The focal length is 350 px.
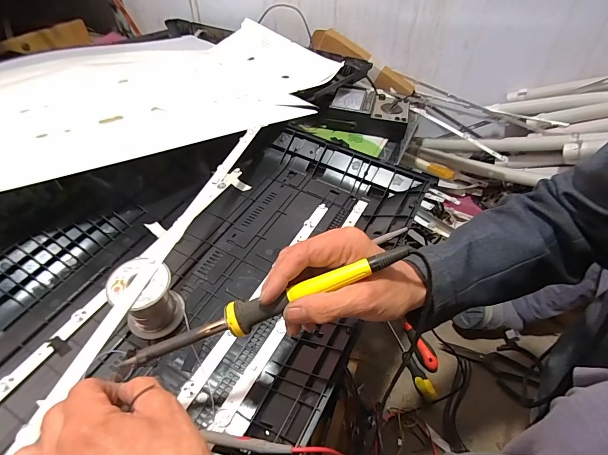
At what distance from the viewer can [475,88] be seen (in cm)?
86.4

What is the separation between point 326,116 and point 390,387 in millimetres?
539

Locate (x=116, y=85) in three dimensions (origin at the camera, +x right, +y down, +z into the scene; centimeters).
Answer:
(-34.6, -26.3, 65.0)

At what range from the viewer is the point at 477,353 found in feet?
2.310

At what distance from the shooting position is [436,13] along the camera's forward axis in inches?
32.63

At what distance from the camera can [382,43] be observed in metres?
0.893

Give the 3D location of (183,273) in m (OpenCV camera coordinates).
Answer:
(-0.152, 0.058, 0.444)

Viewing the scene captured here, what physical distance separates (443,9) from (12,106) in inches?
35.21

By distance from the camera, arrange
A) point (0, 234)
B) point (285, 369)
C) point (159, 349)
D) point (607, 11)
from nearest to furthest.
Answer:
point (159, 349) → point (285, 369) → point (0, 234) → point (607, 11)

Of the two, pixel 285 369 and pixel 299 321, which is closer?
pixel 299 321

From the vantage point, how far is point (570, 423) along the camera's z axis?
0.690 ft

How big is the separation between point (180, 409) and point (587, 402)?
0.839 ft

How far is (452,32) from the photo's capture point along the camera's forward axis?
0.837 m

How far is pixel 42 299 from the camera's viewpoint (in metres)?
0.416

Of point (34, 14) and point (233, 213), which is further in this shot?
point (34, 14)

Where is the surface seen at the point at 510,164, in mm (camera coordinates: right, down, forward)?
(491, -150, 837)

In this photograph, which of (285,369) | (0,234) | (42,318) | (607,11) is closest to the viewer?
(285,369)

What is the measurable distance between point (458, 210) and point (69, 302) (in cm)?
87.3

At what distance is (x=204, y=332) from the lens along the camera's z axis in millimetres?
280

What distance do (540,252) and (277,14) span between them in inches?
33.72

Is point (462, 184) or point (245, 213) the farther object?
point (462, 184)

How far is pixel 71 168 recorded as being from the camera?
434 mm

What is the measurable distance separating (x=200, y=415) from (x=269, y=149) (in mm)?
412
